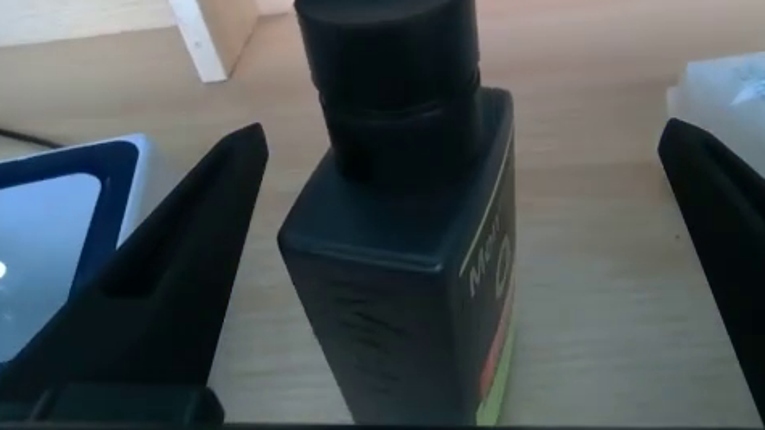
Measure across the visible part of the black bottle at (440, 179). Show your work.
Physical size ≈ 4.3 cm
Opposite edges: (310, 179), (512, 179)
Size in pixels = 512 - 310 = 202 px
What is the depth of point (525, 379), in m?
0.176
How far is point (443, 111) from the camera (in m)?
0.092
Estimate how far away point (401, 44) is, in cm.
8.3
